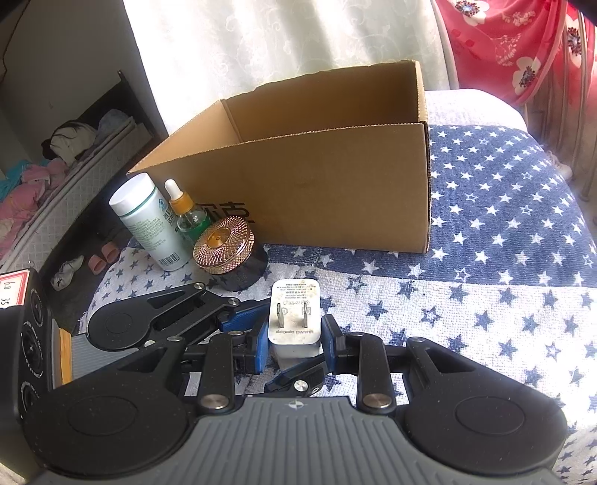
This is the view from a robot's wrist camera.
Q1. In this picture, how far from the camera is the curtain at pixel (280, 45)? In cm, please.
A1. 73.6 cm.

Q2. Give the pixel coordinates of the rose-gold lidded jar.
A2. (228, 250)

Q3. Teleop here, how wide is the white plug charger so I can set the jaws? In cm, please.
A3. 2.3 cm.

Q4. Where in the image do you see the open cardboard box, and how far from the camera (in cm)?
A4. (317, 179), 18.9 cm

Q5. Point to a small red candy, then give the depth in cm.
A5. I'd need a view that shows the small red candy, and this one doesn't.

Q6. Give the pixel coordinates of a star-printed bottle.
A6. I can't spot any star-printed bottle.

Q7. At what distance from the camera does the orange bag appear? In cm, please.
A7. I can't tell, because I don't see any orange bag.

